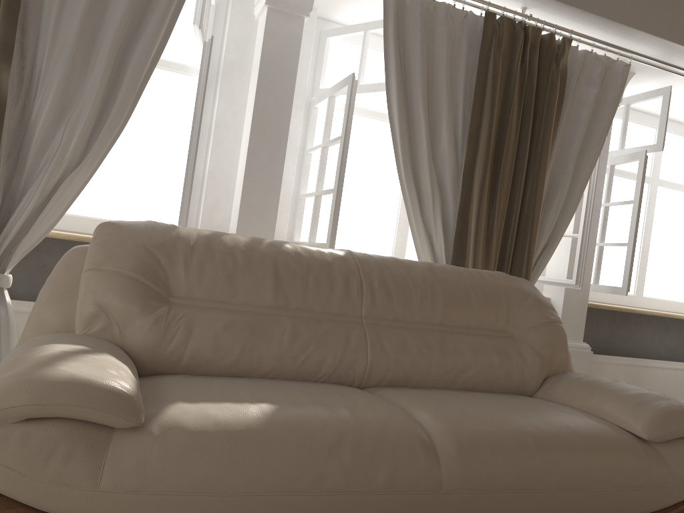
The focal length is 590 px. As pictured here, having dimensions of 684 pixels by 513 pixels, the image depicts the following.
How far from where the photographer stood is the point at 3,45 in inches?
88.1

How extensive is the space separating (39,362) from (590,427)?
1.49m

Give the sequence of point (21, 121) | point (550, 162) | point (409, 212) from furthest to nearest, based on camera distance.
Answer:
point (550, 162) → point (409, 212) → point (21, 121)

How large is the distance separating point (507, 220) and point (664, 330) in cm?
230

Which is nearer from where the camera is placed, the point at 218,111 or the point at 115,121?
the point at 115,121

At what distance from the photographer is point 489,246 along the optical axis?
298cm

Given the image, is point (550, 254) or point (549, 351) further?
point (550, 254)

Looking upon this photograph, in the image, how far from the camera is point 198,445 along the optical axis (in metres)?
1.27

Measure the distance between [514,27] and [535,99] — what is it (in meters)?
0.38

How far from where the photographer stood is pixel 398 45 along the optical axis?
9.44 ft

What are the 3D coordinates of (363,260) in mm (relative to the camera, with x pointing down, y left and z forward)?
(13, -80, 2176)

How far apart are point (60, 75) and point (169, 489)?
1820 mm

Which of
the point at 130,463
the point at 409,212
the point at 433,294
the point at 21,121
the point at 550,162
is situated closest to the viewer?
the point at 130,463

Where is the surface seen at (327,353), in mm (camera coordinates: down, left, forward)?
(309, 46, 1895)

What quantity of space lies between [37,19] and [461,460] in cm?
227

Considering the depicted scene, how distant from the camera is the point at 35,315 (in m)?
1.76

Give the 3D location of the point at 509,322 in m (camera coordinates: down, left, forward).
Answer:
(0.25, -0.64, 2.28)

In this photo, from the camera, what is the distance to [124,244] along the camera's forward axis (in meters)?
1.82

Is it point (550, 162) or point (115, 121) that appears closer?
point (115, 121)

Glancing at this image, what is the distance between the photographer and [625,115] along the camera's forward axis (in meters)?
4.02

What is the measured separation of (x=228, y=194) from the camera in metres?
3.35

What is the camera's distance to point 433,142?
9.91 ft

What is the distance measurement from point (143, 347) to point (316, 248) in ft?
2.38
